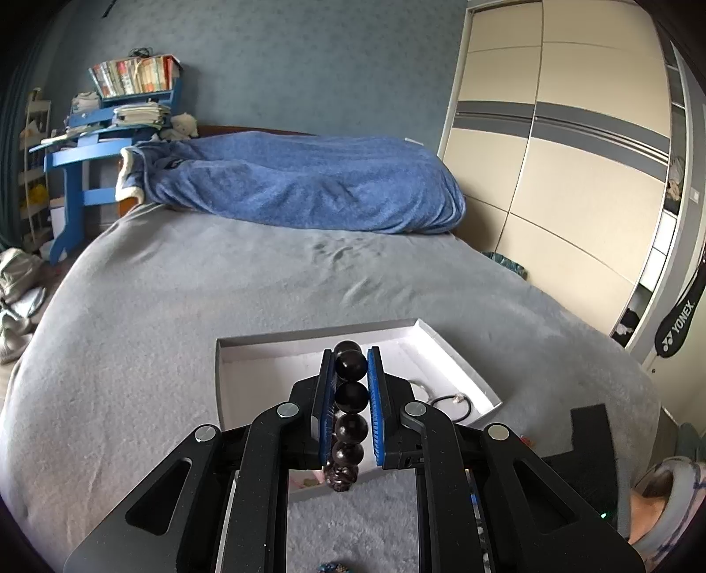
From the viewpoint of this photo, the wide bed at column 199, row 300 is 39.8 centimeters away.
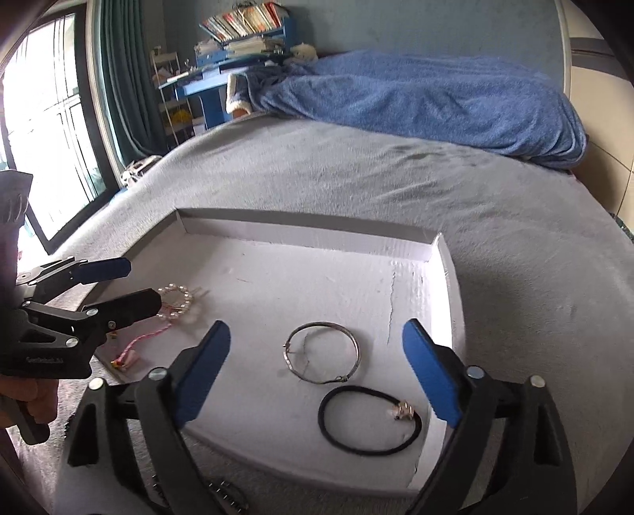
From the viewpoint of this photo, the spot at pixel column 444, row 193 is 32.1 centimeters away.
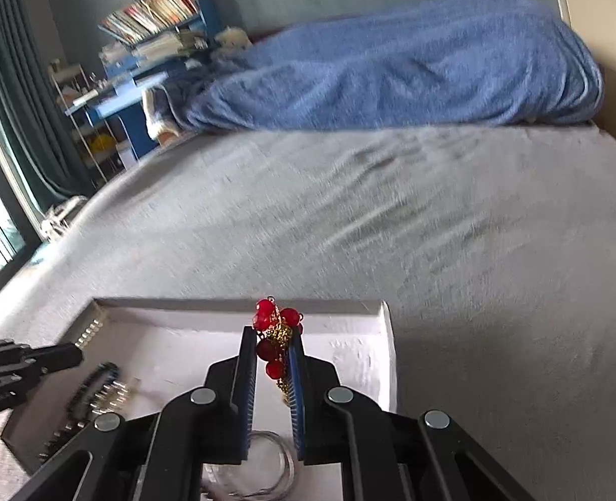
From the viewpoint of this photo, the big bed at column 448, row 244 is 29.4 centimeters away.
